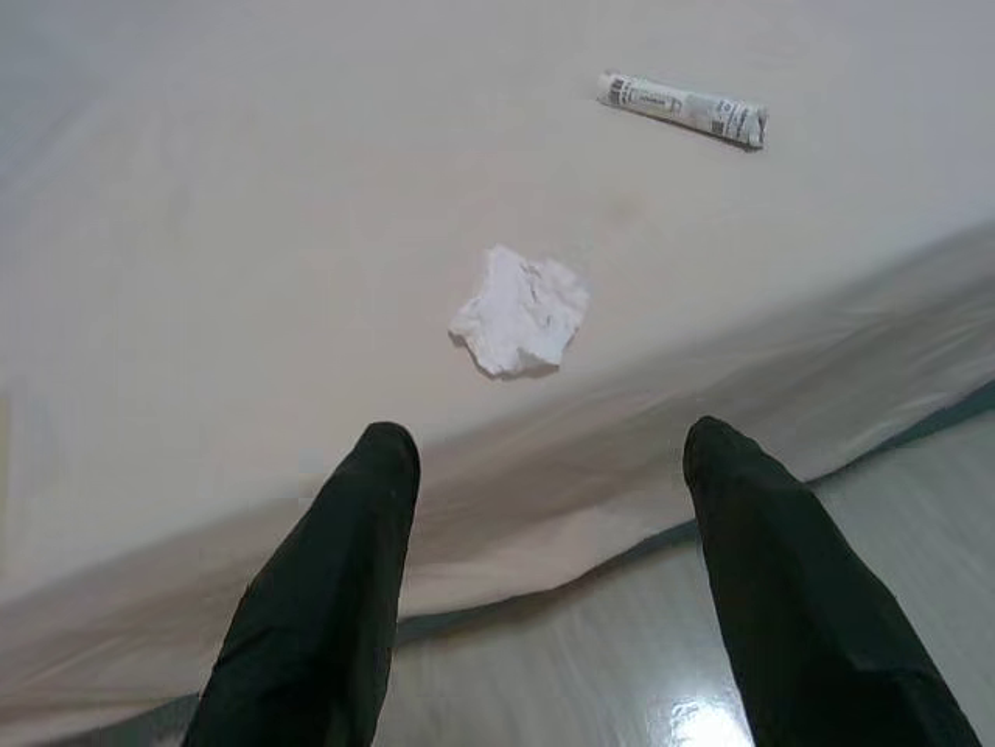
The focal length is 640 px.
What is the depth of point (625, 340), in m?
0.39
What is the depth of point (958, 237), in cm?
39.5
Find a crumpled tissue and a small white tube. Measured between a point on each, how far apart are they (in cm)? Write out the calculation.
Crumpled tissue: at (520, 310), depth ≈ 40.1 cm
Small white tube: at (684, 109), depth ≈ 47.2 cm
Offset in the image plane ≈ 20.1 cm
Depth offset = 47.2 - 40.1 = 7.1 cm
Total distance = √(offset in the image plane² + depth offset²) = √(20.1² + 7.1²) = 21.3 cm
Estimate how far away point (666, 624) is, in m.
0.69
